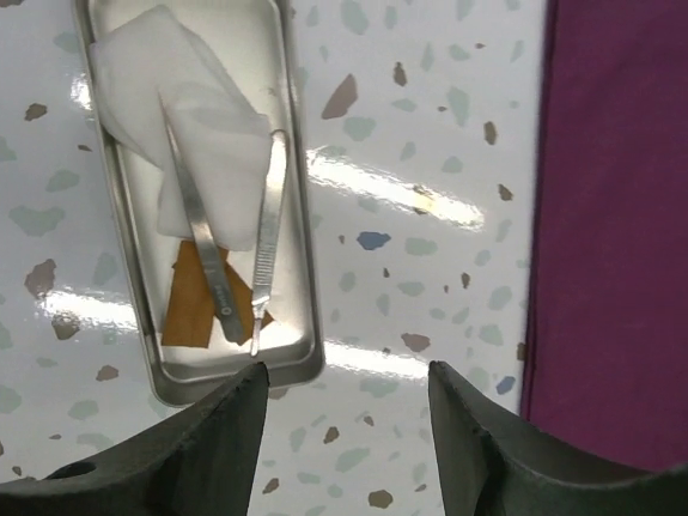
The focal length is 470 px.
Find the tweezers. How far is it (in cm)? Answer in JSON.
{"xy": [208, 254], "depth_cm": 23.7}
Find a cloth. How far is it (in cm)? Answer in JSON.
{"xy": [150, 60], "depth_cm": 20.6}
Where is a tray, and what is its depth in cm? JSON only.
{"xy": [245, 32], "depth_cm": 22.8}
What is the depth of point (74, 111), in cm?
21.4
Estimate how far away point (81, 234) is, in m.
0.23
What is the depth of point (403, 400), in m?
0.31
